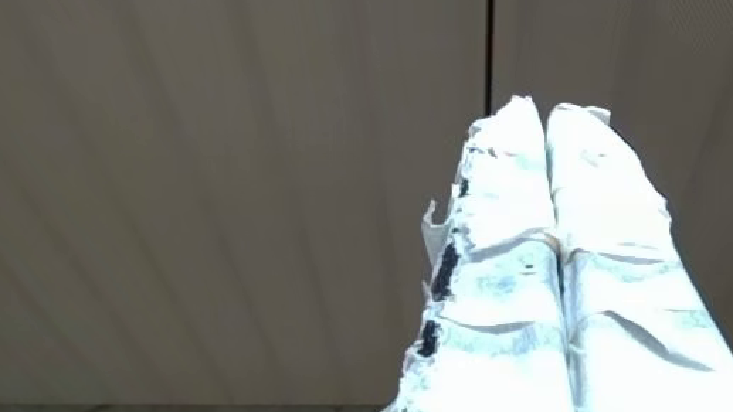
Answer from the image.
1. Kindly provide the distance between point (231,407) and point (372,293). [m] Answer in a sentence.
Point (372,293) lies at a distance from point (231,407) of about 0.284 m.
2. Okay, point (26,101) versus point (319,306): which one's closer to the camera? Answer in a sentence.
Of point (319,306) and point (26,101), the one nearer the lens is point (26,101).
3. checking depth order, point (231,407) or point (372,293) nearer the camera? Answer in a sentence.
Of point (231,407) and point (372,293), the shallower in depth is point (372,293).
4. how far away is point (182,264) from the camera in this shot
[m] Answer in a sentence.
The camera sees point (182,264) at a depth of 0.551 m.
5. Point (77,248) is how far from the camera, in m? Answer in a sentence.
Measured from the camera, point (77,248) is 0.542 m away.
